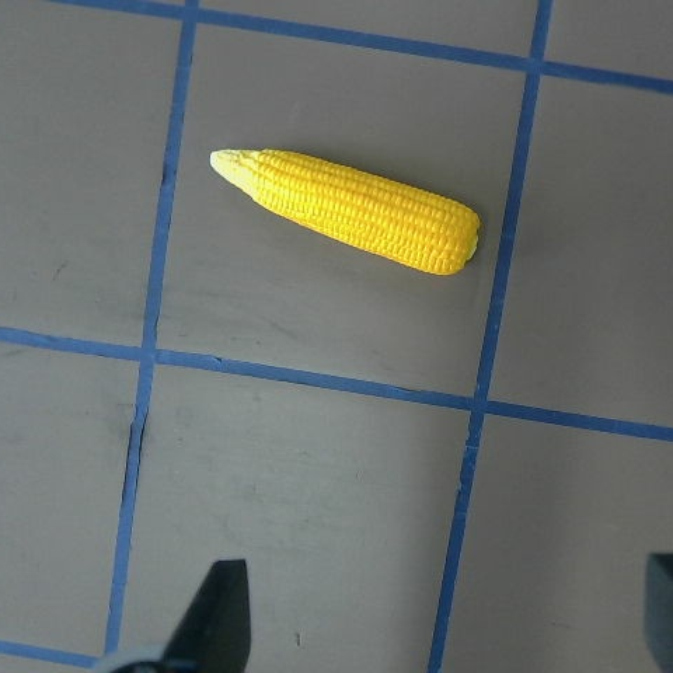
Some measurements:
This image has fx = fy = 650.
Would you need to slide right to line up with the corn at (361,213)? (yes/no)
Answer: no
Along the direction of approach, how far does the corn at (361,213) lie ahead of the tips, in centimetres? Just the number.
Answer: 26.2
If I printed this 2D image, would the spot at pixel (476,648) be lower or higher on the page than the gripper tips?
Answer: lower
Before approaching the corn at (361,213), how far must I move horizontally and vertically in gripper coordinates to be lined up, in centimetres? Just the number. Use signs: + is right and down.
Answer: [-3.1, -11.0]
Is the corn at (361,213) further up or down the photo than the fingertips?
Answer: up
